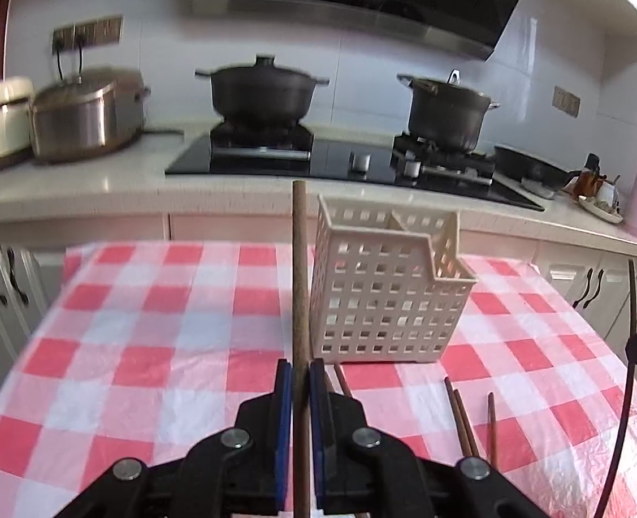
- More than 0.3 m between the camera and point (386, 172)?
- yes
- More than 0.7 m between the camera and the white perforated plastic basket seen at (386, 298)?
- no
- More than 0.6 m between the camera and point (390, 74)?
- yes
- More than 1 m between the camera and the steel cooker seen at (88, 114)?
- no
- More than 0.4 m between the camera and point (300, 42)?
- yes
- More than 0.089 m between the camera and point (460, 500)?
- no
